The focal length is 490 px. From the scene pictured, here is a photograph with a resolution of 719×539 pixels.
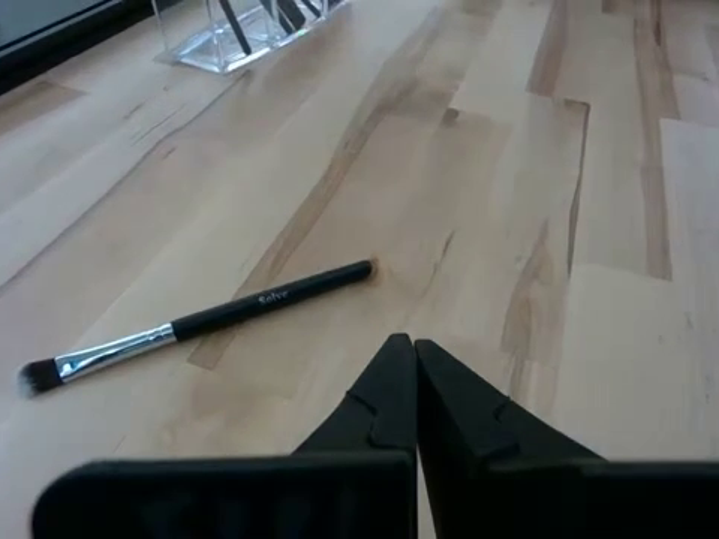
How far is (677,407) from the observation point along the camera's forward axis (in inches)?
6.63

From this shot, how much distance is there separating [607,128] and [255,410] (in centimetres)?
26.9

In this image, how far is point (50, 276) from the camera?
210mm

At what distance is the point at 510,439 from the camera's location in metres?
0.062

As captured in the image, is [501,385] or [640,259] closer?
[501,385]

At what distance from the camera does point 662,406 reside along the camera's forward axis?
0.169 metres

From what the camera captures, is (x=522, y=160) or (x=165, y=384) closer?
(x=165, y=384)

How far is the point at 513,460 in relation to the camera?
57 mm

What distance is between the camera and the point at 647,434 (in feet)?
0.529

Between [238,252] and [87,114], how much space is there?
0.165m

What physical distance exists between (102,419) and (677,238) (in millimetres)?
258

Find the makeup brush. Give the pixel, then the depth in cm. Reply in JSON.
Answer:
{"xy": [198, 324], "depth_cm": 18.8}

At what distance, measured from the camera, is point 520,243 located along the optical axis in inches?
8.90

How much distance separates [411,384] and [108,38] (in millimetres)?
412

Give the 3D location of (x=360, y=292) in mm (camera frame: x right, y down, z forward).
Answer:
(0, 10, 205)

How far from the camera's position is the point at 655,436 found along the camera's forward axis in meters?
0.161

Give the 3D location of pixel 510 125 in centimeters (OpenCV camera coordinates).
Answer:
(9.4, -9.0, 29.8)

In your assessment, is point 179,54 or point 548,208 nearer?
point 548,208
